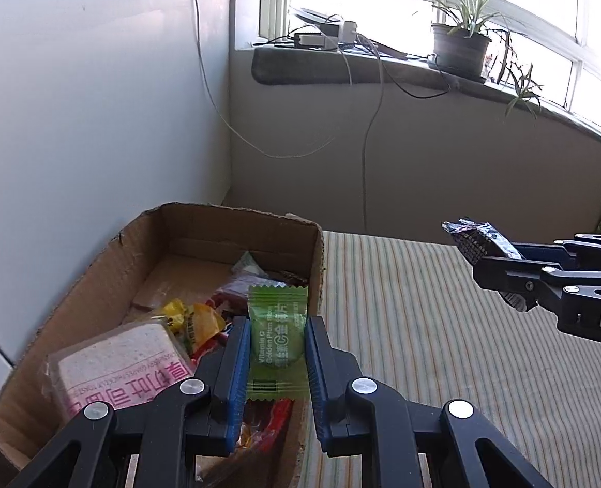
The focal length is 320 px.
(1) In this picture, how far from the camera is the green candy packet at (276,339) in metres?
Solution: 0.115 meters
(2) Tell me how far into the scene the white wall panel at (50,107) sits, measured from the camera. Report lengths in metres.
Solution: 0.148 meters
(3) Can you tell how far the striped cloth at (414,314) is from the camera in metres?
Solution: 0.278 meters
